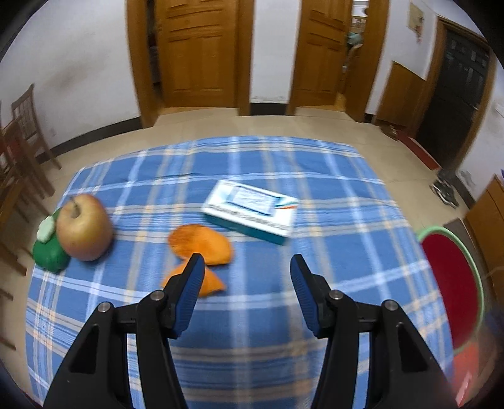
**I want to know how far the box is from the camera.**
Roughly 19.1 centimetres from the viewpoint.

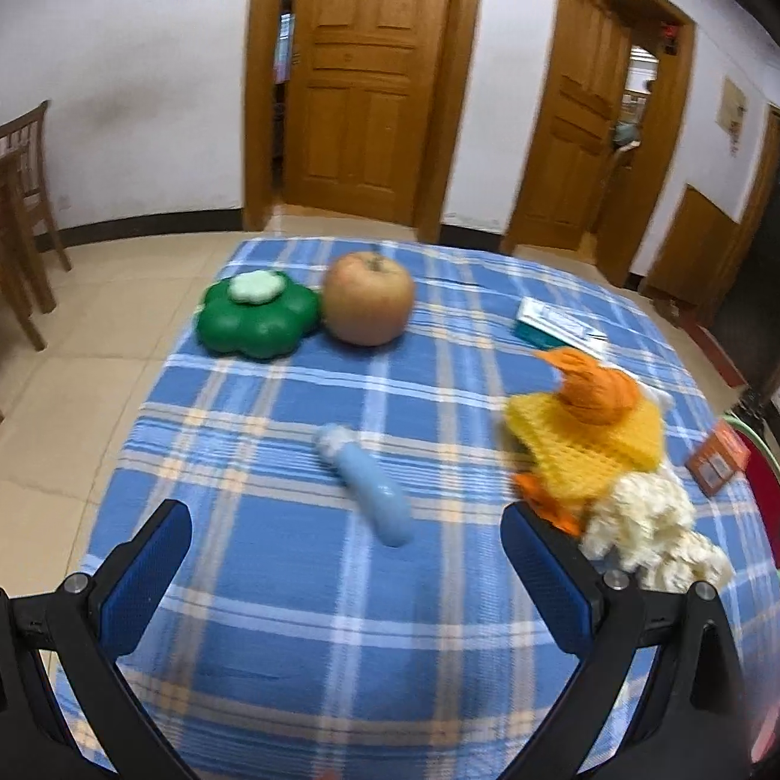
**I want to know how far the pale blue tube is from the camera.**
Roughly 16.4 centimetres from the viewpoint.

